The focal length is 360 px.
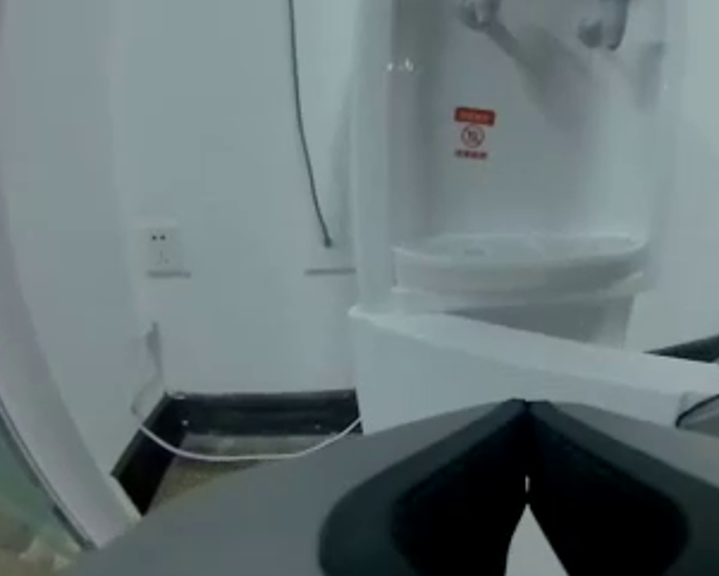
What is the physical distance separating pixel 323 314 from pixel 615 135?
511mm

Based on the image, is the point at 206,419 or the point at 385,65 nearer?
the point at 385,65

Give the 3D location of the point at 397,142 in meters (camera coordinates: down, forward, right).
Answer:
(-0.113, 0.271, 0.025)

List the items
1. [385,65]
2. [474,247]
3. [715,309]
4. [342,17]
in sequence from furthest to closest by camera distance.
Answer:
1. [715,309]
2. [342,17]
3. [474,247]
4. [385,65]

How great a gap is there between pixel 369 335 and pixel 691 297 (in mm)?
737

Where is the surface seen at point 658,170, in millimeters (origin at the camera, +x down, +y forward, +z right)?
(-104, 239, 266)

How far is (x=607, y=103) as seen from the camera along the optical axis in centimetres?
24.3

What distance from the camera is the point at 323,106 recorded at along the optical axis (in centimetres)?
50.1

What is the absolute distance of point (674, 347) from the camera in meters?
0.625

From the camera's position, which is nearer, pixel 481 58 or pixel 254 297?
pixel 481 58

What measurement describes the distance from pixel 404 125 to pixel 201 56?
1.337ft

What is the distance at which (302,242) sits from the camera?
585 mm

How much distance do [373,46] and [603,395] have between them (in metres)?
0.300

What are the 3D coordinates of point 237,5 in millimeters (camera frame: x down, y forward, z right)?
(-385, 457, -209)

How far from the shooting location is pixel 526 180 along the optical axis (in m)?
0.284

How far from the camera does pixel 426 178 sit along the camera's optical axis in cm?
29.4

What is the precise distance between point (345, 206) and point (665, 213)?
0.435 m

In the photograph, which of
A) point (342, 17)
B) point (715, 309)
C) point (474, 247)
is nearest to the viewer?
point (474, 247)

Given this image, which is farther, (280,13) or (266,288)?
(266,288)

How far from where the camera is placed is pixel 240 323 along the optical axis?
655 millimetres

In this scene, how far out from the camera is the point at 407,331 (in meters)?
0.302

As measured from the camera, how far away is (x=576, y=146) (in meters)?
0.264

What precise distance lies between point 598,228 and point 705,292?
602mm
